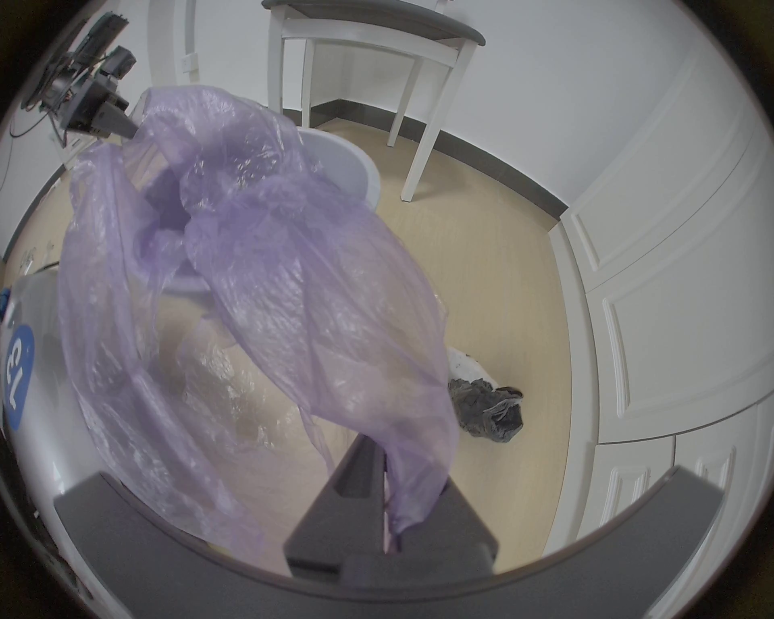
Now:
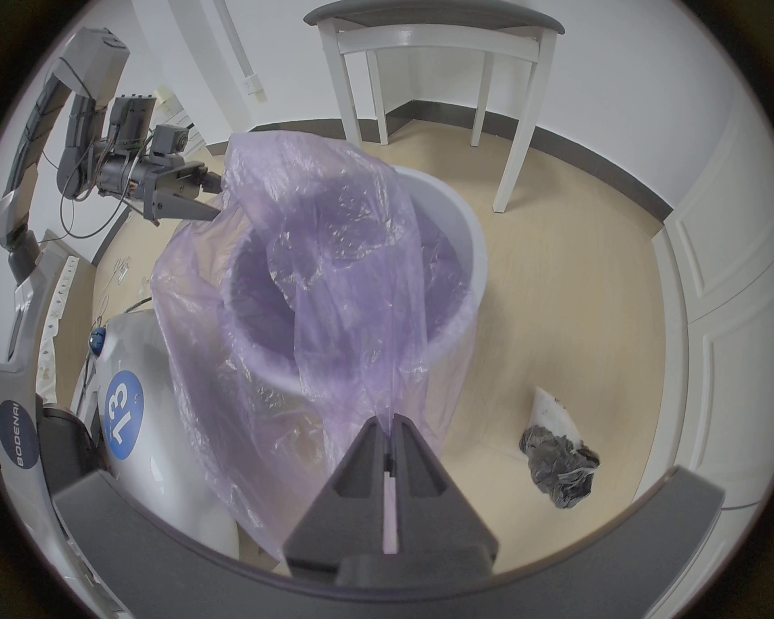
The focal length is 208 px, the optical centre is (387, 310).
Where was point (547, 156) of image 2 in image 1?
[455, 160]
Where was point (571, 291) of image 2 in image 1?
[471, 267]
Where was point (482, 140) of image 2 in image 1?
[398, 142]
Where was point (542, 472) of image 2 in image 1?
[467, 414]
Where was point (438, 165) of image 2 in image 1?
hidden
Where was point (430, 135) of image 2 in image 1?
[350, 133]
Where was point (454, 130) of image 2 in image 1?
[373, 131]
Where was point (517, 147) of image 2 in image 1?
[424, 145]
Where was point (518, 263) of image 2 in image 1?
[422, 243]
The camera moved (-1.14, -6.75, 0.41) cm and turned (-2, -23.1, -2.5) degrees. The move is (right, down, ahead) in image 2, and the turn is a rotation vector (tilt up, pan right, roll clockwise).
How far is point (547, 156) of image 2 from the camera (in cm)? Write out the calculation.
Same point in image 1: (455, 160)
Lens distortion: too large to triangulate
Depth by eye ≈ 56.1 cm
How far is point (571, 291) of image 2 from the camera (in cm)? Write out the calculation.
Same point in image 1: (471, 267)
Lens distortion: too large to triangulate
Depth by eye ≈ 36.0 cm
